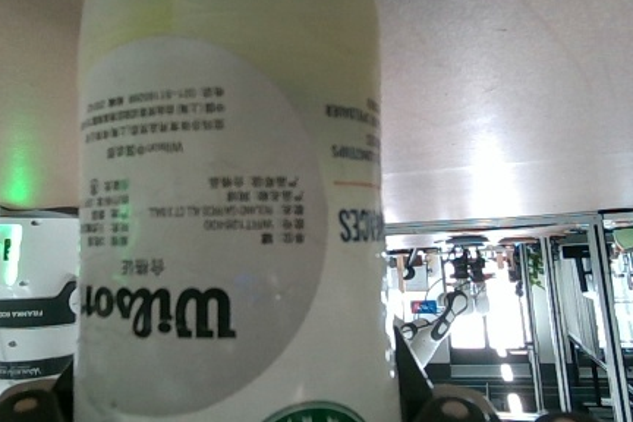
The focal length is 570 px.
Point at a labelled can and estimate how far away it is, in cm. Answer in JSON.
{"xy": [238, 371], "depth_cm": 9.8}
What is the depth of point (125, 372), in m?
0.101
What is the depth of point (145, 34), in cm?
11.1
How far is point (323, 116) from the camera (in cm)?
11.1
